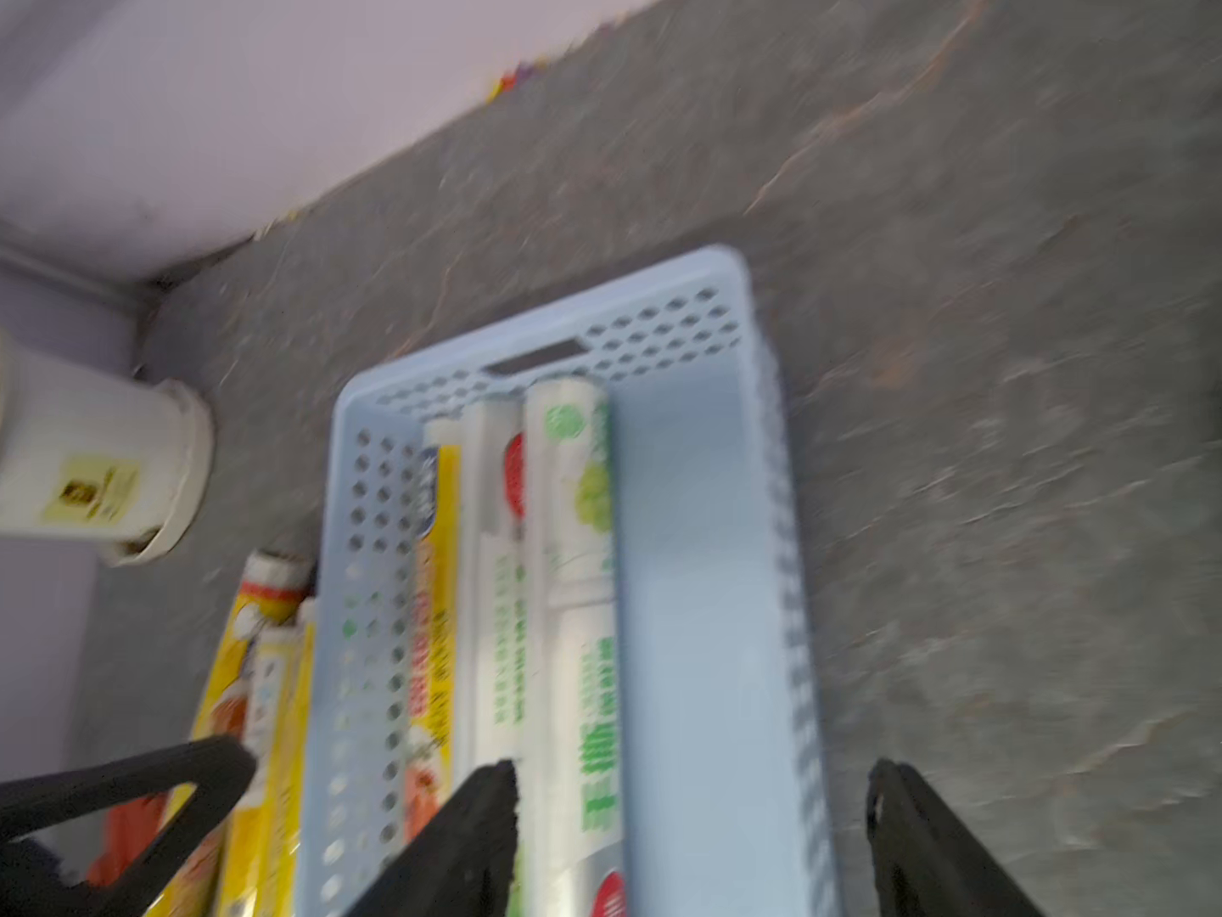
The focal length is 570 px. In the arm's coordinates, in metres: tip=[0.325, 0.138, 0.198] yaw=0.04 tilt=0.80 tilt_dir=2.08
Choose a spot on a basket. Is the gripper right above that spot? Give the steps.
Basket: at (731, 865)
Going straight down, the gripper lands at: (858, 693)
Error right in the picture ≈ -0.062 m
Error up in the picture ≈ -0.076 m
Picture right, in the arm's axes = (cos(yaw), sin(yaw)) = (cos(0.04), sin(0.04)) = (0.999, 0.040)
Picture up, in the arm's axes = (-sin(yaw), cos(yaw)) = (-0.040, 0.999)
Move = error right × picture right + error up × picture up = -0.062 × (0.999, 0.040) + (-0.076) × (-0.040, 0.999) = (-0.059, -0.078) m
New position = tip + move = (0.325, 0.138) + (-0.059, -0.078) = (0.266, 0.060) m
Distance to move = √((-0.059)² + (-0.078)²) = 0.098 m
Lined up (within 0.02 m)? 0.098 ≥ 0.02, so no
